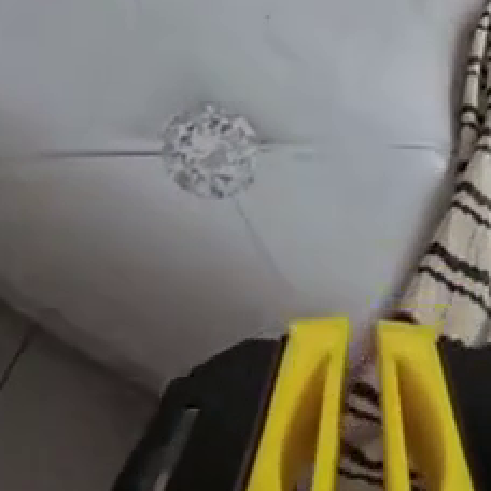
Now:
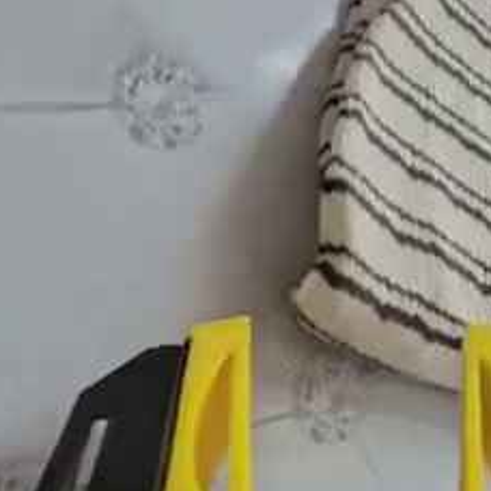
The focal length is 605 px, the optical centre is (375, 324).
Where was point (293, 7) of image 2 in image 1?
out of view
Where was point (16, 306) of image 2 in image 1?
out of view
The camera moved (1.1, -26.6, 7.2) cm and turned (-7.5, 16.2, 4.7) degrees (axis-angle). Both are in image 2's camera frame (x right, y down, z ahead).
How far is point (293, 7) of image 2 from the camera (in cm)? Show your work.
In image 1: out of view, so can't triangulate
Depth ≈ 22.7 cm
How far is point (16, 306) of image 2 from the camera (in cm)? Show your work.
In image 1: out of view, so can't triangulate
Depth ≈ 15.2 cm
